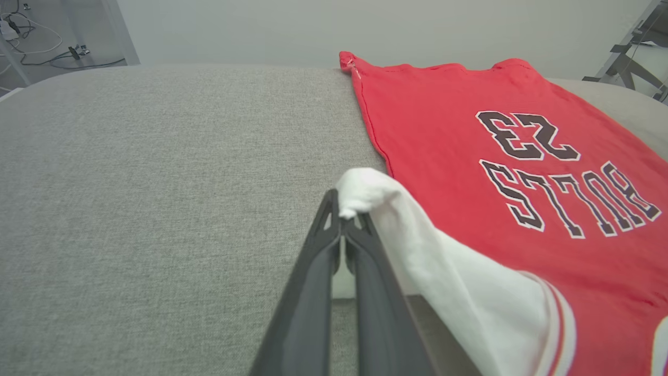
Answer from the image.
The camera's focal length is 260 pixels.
(1) the camera and the spot at (74,102) less than 60 centimetres apart? True or false?
Solution: True.
(2) Camera distance of the spot at (496,225)?
Solution: The spot at (496,225) has a depth from the camera of 17.9 centimetres.
(3) I want to know how far the spot at (301,55) is from the camera.
Solution: Measured from the camera, the spot at (301,55) is 56.4 centimetres away.
